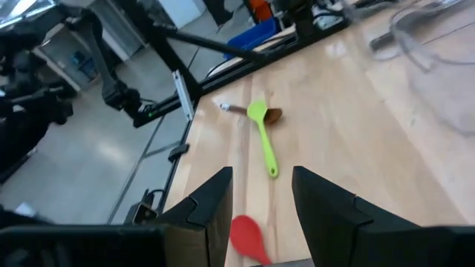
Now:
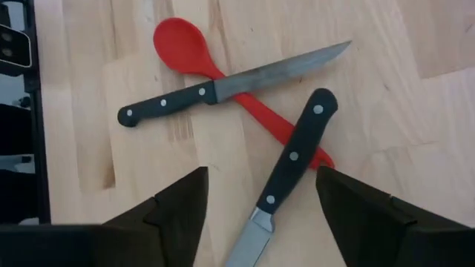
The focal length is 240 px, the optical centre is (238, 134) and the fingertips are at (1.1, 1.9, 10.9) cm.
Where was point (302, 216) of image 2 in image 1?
out of view
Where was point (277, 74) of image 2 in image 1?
out of view
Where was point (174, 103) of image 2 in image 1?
out of view
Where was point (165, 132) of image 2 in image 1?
out of view
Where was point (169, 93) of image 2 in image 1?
out of view
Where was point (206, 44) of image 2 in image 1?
[263, 240]
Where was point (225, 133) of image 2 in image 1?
out of view
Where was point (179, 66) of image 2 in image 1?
[241, 249]
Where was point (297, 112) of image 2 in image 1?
out of view
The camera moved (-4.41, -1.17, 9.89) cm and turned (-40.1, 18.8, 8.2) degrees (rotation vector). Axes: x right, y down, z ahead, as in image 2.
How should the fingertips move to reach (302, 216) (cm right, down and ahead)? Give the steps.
Match in image 1: out of view, so can't triangulate
Estimated depth ≈ 19.1 cm
Right of the camera = (x − centre x) × depth ÷ focal length = (302 − 238) × 19.1 ÷ 240 = 5.1 cm
Down from the camera = (y − centre y) × depth ÷ focal length = (216 − 134) × 19.1 ÷ 240 = 6.5 cm
From the fingertips = (right, down, depth) − fingertips = (5.1, 6.5, 19.1) − (1.1, 1.9, 10.9) = (4.0, 4.6, 8.2) cm
Is that point where the fingertips would close? no
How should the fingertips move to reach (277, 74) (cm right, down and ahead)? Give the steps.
Match in image 1: out of view, so can't triangulate
Estimated depth ≈ 18.9 cm
Right of the camera = (x − centre x) × depth ÷ focal length = (277 − 238) × 18.9 ÷ 240 = 3.1 cm
Down from the camera = (y − centre y) × depth ÷ focal length = (74 − 134) × 18.9 ÷ 240 = -4.7 cm
From the fingertips = (right, down, depth) − fingertips = (3.1, -4.7, 18.9) − (1.1, 1.9, 10.9) = (2.0, -6.6, 8.0) cm
Is that point where the fingertips would close? no
